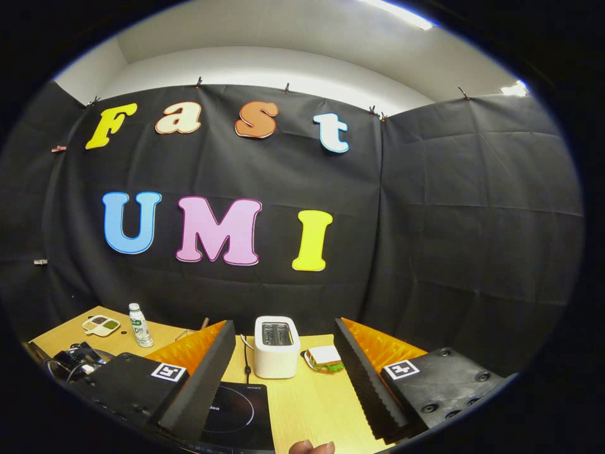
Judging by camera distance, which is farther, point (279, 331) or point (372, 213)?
point (372, 213)

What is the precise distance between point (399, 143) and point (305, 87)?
72.1 centimetres

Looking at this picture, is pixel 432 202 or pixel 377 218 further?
pixel 377 218

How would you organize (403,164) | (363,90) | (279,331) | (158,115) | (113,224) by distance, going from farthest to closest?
(363,90) → (403,164) → (158,115) → (113,224) → (279,331)

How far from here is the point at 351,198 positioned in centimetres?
101.2

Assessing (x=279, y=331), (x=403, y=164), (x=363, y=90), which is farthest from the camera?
(x=363, y=90)

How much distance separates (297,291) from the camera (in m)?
0.91

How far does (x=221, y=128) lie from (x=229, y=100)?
232mm

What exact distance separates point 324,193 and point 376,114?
2.806 ft

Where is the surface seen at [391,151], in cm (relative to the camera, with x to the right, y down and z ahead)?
(55.2, -51.8, 107.4)

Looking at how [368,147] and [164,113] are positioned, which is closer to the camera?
[164,113]

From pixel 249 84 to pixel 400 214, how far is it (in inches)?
48.73

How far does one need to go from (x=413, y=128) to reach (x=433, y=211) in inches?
23.81

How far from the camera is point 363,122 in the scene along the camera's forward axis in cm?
109.7

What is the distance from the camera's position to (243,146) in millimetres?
863

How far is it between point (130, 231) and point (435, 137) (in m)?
1.62

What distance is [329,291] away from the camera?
954 millimetres

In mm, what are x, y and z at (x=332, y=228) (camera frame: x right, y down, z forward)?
(145, 8, 970)

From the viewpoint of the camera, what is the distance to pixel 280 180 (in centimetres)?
90.5

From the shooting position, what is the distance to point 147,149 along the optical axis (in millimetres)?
696

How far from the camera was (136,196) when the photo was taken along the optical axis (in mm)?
680

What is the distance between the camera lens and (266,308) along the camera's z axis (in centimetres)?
86.1

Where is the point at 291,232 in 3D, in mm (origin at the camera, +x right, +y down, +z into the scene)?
(-49, 27, 910)
